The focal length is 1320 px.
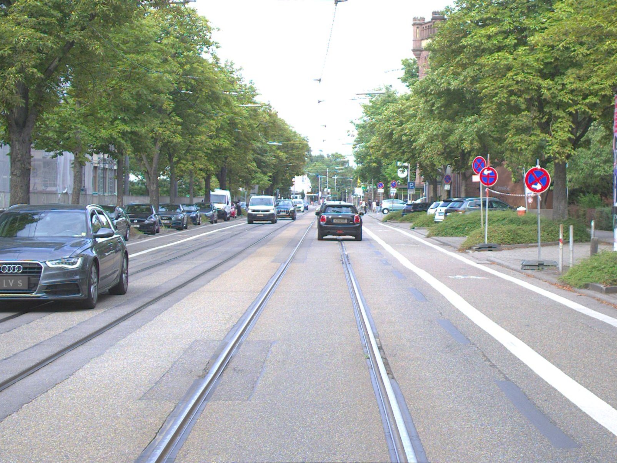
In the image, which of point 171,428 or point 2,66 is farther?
point 2,66

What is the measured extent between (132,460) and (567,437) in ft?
9.32

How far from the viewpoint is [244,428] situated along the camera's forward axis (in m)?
8.81

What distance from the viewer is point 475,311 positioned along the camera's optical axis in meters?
18.5

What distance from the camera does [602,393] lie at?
1071 cm

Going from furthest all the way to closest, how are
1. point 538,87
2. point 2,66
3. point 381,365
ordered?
point 538,87 → point 2,66 → point 381,365

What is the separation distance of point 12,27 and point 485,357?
22633 mm

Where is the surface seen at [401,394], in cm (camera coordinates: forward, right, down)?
(1038, 73, 127)

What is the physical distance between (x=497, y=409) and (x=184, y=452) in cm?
276

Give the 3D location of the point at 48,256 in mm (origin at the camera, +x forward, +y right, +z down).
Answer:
(17992, -3527, 339)

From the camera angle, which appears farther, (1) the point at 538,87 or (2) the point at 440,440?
(1) the point at 538,87

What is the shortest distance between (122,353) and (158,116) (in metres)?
44.9

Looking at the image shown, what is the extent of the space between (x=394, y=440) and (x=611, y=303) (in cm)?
1280

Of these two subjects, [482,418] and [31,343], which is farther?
[31,343]

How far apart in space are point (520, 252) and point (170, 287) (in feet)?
60.6

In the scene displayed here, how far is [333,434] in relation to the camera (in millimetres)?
8515

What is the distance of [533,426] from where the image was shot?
29.5 feet

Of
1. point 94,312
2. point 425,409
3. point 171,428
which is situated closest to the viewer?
point 171,428

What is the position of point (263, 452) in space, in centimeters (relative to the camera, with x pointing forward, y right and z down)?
(793, -27, 131)

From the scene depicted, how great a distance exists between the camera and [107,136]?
55214 millimetres

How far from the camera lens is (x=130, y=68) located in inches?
1862

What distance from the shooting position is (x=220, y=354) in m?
13.1

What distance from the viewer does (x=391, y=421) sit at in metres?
9.08
